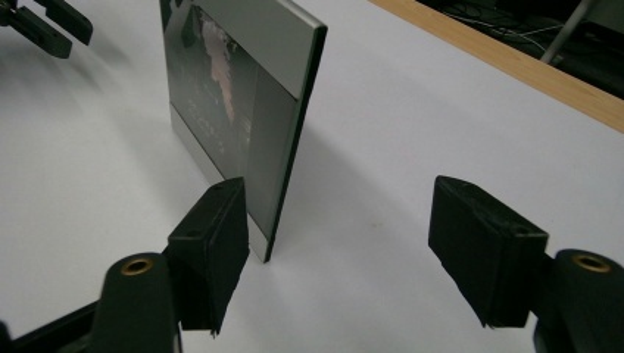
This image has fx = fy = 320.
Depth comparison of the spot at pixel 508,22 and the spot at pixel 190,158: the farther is the spot at pixel 508,22.
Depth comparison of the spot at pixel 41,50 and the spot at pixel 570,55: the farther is the spot at pixel 570,55.
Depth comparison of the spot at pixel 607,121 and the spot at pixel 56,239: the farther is the spot at pixel 607,121.
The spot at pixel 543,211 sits 10.0 inches from the camera.
